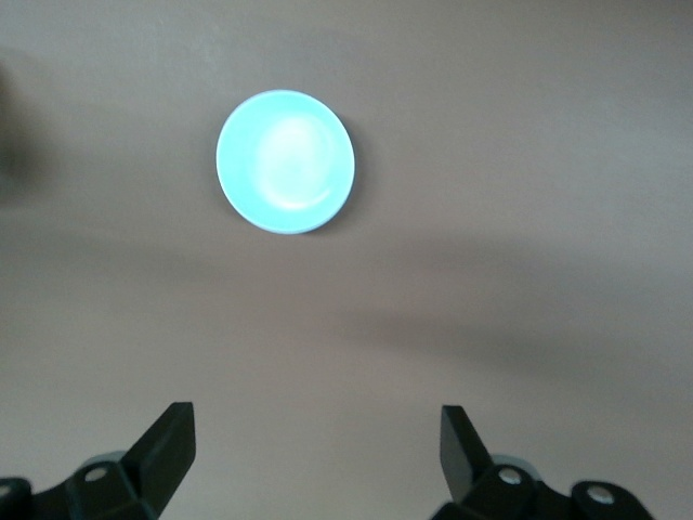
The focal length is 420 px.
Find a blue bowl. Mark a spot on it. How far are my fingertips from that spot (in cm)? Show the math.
Where the fingertips would meet: pixel (321, 414), depth ≈ 16.4 cm
Blue bowl: pixel (285, 161), depth ≈ 39.8 cm
Ahead = object depth - fingertip depth = 39.8 - 16.4 = 23.4 cm
Right of the fingertips ≈ -5.0 cm
Down from the fingertips ≈ -15.4 cm
Distance = √(ahead² + right² + down²) = √(23.4² + (-5.0)² + (-15.4)²) = 28.5 cm
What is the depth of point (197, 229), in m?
0.423
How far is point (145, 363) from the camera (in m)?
0.465
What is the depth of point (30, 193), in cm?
42.1
